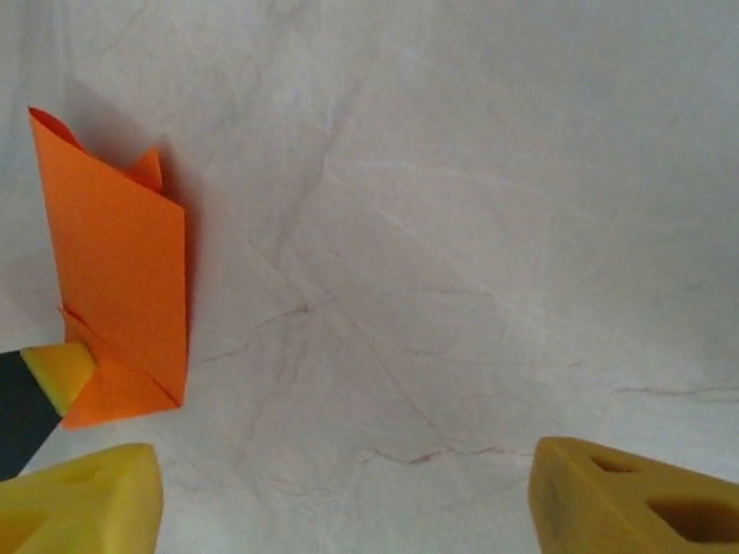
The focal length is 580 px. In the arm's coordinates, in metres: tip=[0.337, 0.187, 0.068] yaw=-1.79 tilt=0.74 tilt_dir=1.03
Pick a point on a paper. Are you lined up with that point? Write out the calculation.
Paper: at (119, 232)
Where the gripper would land, going straight down: (503, 359)
Offset right in the image: about -0.153 m
Offset up in the image: about 0.012 m
Image right, in the arm's axes = (cos(yaw), sin(yaw)) = (cos(-1.79), sin(-1.79)) = (-0.217, -0.976)
Image up, in the arm's axes = (-sin(yaw), cos(yaw)) = (0.976, -0.217)
Move = offset right * image right + offset up * image up = -0.153 * (-0.217, -0.976) + 0.012 * (0.976, -0.217) = (0.045, 0.147) m
New position = tip + move = (0.337, 0.187) + (0.045, 0.147) = (0.382, 0.334) m
Distance to move = sqrt(0.045^2 + 0.147^2) = 0.154 m
Lined up (within 0.02 m)? 0.154 >= 0.02, so no
